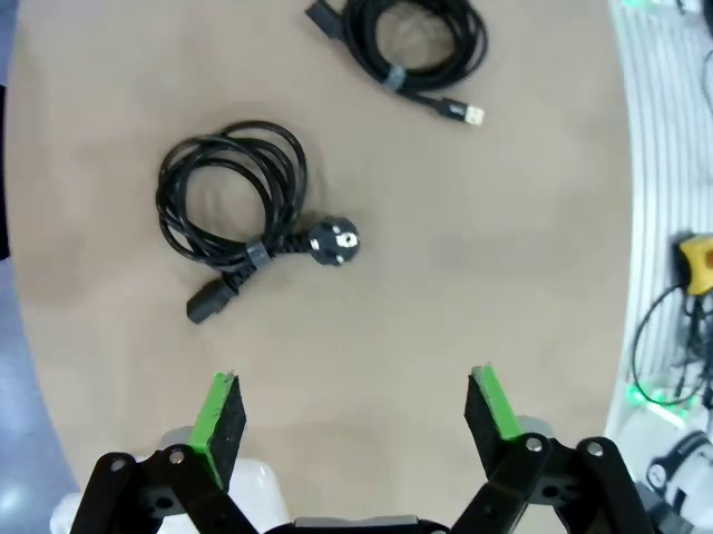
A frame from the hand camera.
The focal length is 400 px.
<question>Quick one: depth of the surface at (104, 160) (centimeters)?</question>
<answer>27.7 cm</answer>
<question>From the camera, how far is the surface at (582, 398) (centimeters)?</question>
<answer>35.9 cm</answer>
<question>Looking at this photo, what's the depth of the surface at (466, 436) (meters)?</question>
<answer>0.352 m</answer>
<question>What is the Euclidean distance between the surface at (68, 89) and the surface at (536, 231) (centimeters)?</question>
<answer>42.5 cm</answer>
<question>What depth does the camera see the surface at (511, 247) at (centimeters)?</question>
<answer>32.0 cm</answer>
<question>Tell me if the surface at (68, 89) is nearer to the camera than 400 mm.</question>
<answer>Yes</answer>
